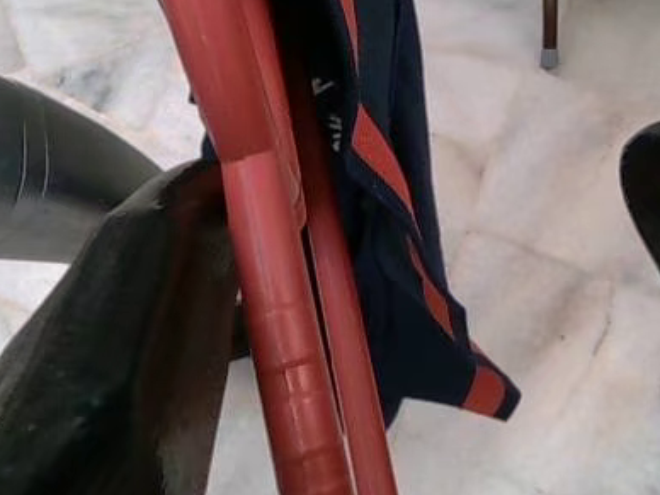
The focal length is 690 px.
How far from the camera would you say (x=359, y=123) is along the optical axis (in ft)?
0.40

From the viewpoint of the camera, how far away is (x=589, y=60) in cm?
83.8

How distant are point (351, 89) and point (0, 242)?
0.26m

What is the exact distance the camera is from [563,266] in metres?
0.77

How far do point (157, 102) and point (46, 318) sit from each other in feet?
3.07

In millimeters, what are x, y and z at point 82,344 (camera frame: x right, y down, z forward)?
(-22, 9, 63)

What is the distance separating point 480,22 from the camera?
86.5 centimetres

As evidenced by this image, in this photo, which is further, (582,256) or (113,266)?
(582,256)

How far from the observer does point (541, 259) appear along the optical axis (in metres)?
0.77

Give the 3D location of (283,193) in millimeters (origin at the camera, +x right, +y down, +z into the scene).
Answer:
(-6, -7, 84)

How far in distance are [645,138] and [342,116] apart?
5.2 cm

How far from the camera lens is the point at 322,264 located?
0.13 metres

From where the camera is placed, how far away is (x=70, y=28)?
100.8 centimetres

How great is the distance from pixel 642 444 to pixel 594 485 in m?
0.07

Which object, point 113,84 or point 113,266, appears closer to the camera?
point 113,266

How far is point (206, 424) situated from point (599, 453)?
2.389ft

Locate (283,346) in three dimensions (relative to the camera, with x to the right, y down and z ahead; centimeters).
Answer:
(-0.6, 1.2, 8.5)

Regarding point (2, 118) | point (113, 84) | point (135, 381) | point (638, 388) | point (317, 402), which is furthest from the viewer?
point (113, 84)

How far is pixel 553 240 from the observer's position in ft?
2.56

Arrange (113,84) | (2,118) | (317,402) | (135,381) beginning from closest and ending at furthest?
(135,381) < (317,402) < (2,118) < (113,84)

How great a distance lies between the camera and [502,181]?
803 millimetres

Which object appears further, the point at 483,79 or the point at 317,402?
the point at 483,79

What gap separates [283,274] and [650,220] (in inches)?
2.08
